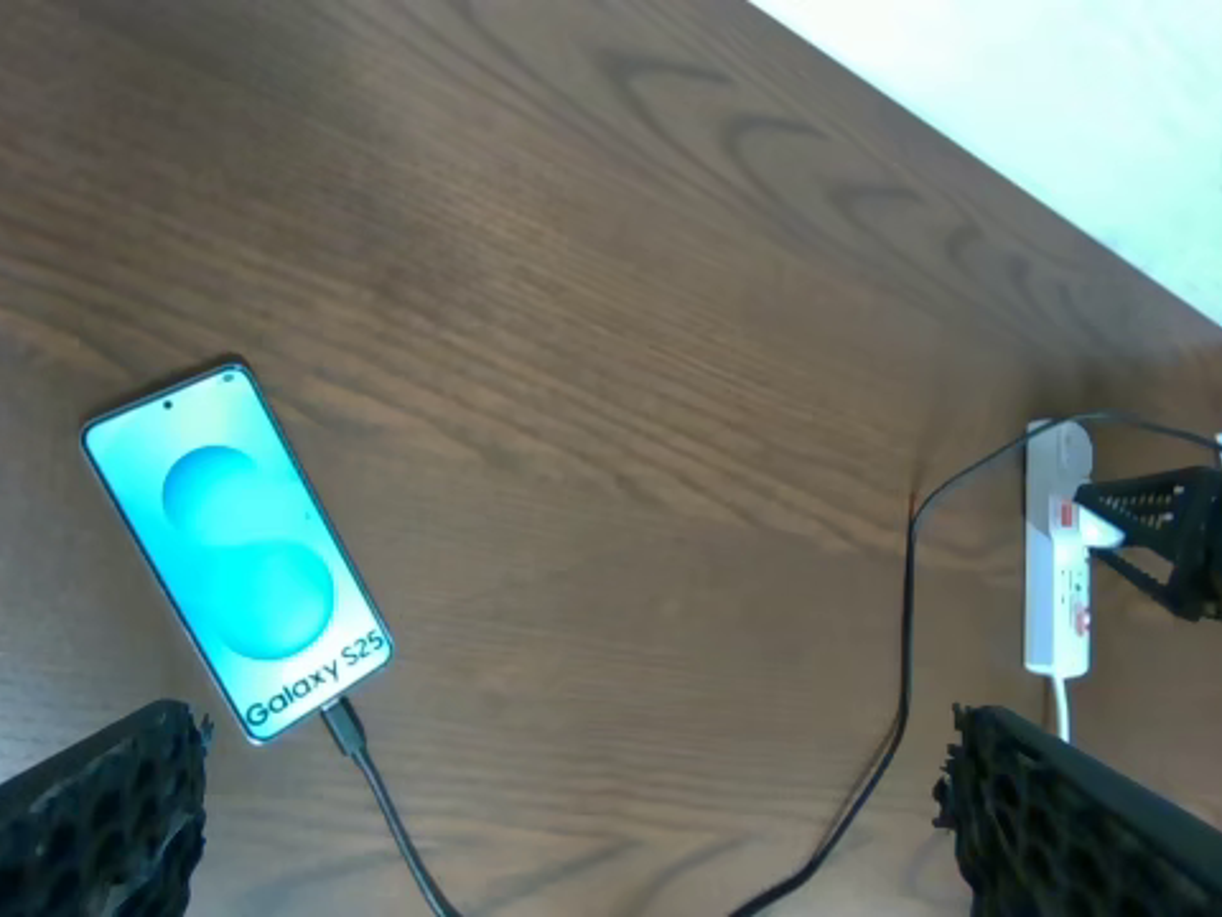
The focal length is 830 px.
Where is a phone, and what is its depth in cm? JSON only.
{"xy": [192, 457], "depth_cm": 33.0}
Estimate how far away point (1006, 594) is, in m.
0.650
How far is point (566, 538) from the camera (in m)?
0.434
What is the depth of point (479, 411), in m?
0.414
